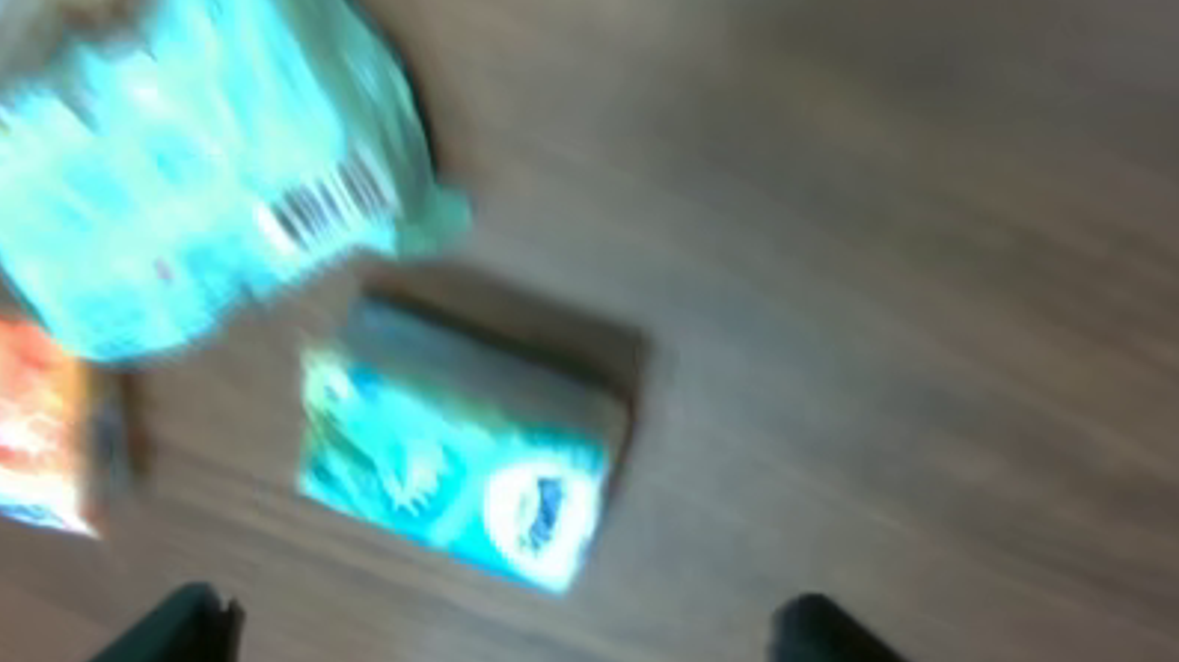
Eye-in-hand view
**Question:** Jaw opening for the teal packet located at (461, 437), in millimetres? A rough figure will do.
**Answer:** 51 mm.

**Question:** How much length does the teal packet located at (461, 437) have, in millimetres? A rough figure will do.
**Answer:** 74 mm.

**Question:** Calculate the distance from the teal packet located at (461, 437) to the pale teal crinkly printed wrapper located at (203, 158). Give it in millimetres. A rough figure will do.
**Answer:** 84 mm.

